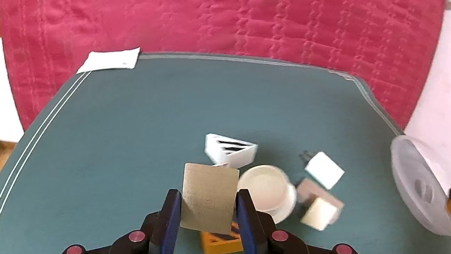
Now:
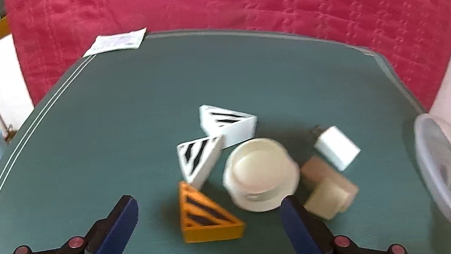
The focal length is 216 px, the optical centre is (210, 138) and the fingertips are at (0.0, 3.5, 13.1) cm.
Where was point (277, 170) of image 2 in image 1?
[278, 191]
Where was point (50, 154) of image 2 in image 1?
[57, 169]
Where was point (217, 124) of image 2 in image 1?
[224, 152]
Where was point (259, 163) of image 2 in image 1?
[263, 186]
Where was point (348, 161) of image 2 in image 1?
[334, 181]
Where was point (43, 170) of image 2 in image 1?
[52, 184]
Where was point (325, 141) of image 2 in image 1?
[314, 165]
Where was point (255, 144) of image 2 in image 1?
[260, 170]
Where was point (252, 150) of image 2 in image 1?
[258, 174]
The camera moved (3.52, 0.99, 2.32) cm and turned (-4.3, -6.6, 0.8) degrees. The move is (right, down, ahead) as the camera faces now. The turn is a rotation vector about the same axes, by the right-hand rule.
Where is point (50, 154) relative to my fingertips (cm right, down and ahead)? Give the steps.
Match in image 1: (57, 169)
Lens distortion: too large to triangulate
Depth ≈ 22.2 cm
Right of the camera ≈ -20.7 cm
Down from the camera ≈ 2.1 cm
From the fingertips = (right, down, depth) - fingertips = (-20.7, 2.1, 22.2) - (0.0, 3.5, 13.1) = (-20.7, -1.4, 9.1) cm
Between the fingers? no
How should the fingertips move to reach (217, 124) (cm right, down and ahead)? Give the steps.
Match in image 1: (224, 152)
Lens distortion: small
Corrected for the turn = (224, 152) rotated by (4.3, 6.6, -0.8) degrees = (249, 135)
Disparity in x = 249 - 217 = 32 px
Pixels from centre = 249 - 210 = 39 px
Depth = (focal length · move right - pixels from centre · move ahead) / disparity = (216 · 3.52 - 39 · 2.32) / 32 = (760.32 - 90.48) / 32 = 669.84 / 32 = 20.9 cm
Right of the camera = (x - centre x) · depth / focal length = (217 - 210) · 20.9 / 216 = 0.7 cm
Down from the camera = (y - centre y) · depth / focal length = (124 - 138) · 20.9 / 216 = -1.4 cm
From the fingertips = (right, down, depth) - fingertips = (0.7, -1.4, 20.9) - (0.0, 3.5, 13.1) = (0.7, -4.9, 7.8) cm
Between the fingers? no
